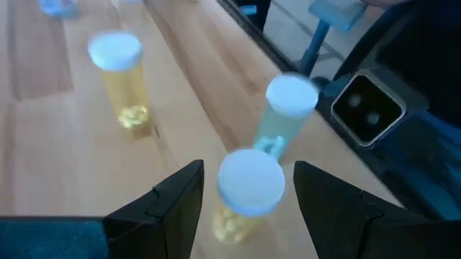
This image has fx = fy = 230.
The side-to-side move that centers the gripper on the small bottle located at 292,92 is 0.022 metres to the right.
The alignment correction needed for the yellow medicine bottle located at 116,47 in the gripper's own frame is 0.074 metres to the left and 0.055 metres up.
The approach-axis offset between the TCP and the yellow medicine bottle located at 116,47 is 0.038 metres.
